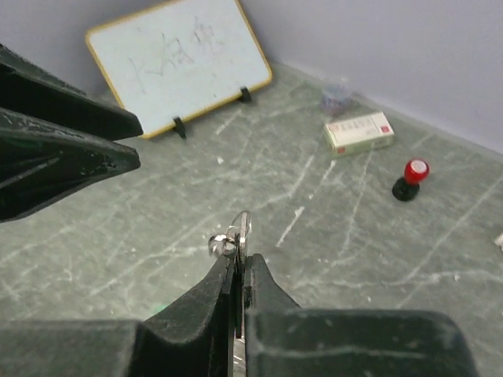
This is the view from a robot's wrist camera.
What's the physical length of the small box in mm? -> 118mm
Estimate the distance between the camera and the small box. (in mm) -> 635mm
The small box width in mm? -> 63mm
